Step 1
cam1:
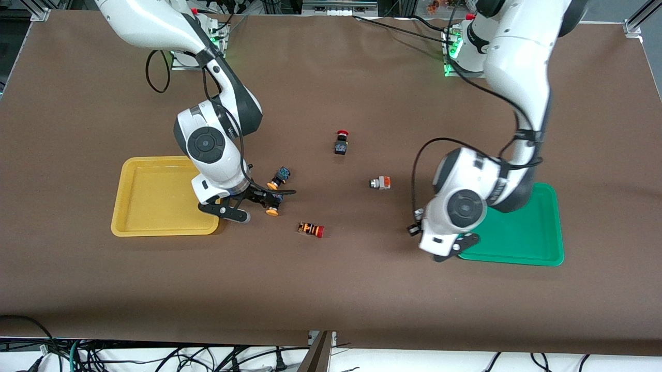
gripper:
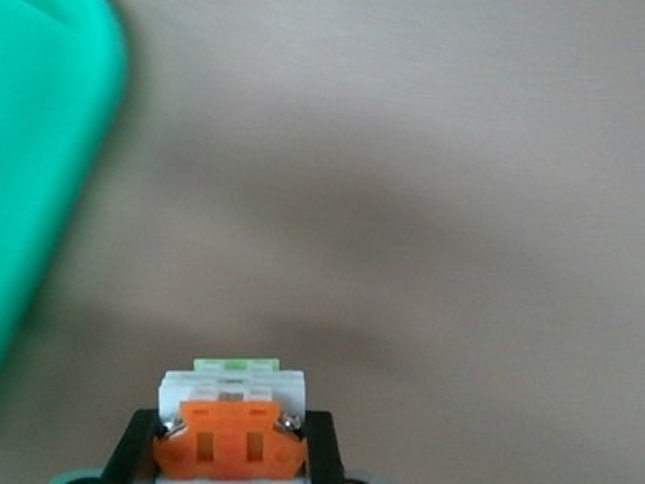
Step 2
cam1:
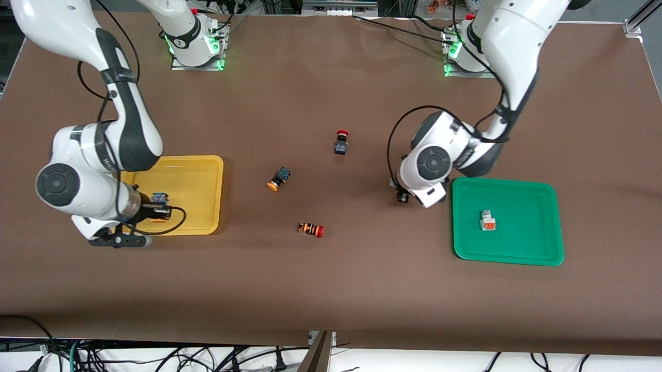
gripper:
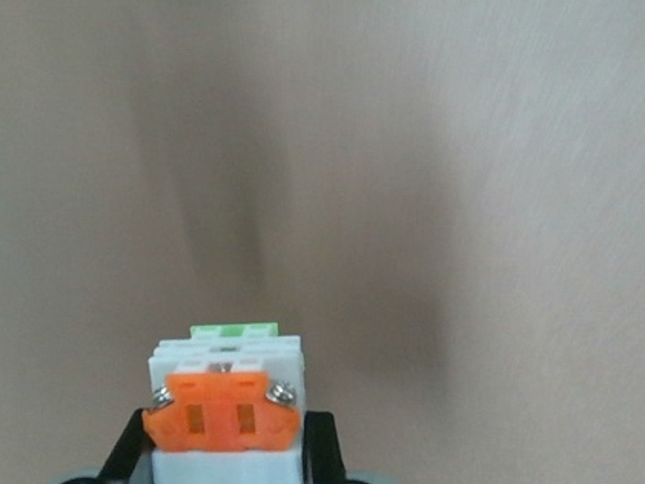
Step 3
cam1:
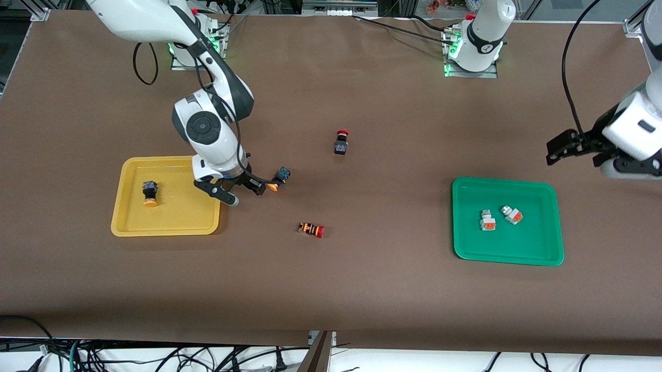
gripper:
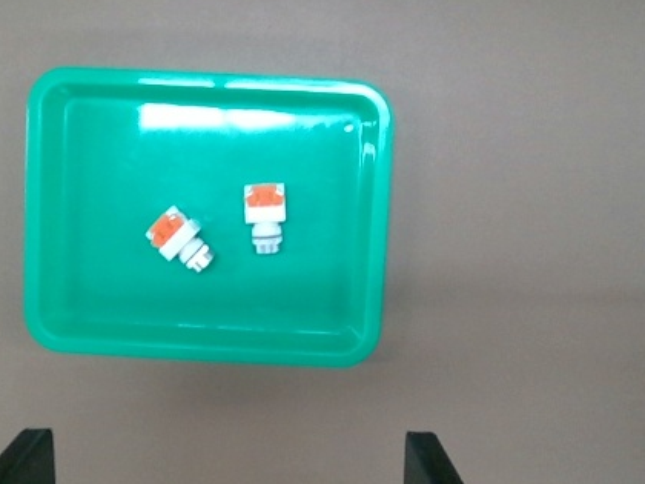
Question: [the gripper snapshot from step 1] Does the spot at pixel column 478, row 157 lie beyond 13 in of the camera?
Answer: no

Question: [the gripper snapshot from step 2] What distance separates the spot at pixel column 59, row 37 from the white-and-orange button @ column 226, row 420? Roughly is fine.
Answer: 7 in

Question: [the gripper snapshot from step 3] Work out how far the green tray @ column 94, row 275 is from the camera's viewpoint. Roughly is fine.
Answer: 22 in

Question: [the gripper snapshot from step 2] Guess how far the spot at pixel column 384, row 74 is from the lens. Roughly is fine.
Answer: 8 in

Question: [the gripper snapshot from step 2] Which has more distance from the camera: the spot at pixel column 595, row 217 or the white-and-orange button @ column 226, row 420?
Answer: the spot at pixel column 595, row 217

